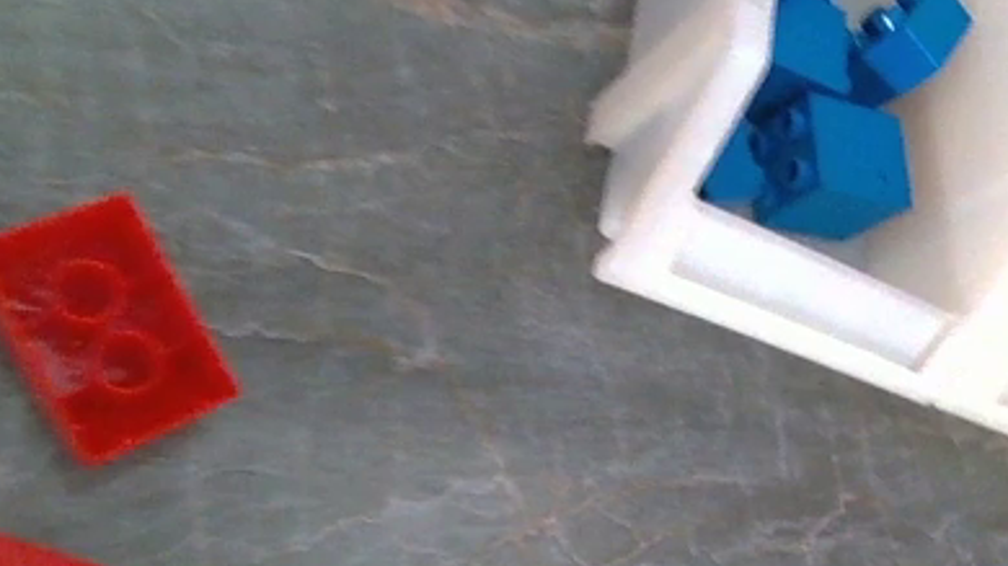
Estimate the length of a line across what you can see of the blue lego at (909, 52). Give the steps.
Physical size ≈ 2.7 cm
Edge pixels: (875, 11), (929, 76)
Size in the image = √((929 - 875)² + (76 - 11)²) = 85 px
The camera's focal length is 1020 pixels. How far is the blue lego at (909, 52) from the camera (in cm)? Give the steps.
Distance = focal length × physical size / size in the image = 1020 × 2.7 / 85 = 32.4 cm
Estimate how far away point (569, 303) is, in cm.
28.2
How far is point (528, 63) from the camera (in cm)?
29.5
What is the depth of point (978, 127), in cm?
31.7
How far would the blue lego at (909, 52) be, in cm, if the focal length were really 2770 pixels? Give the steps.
Distance = focal length × physical size / size in the image = 2770 × 2.7 / 85 = 88.0 cm
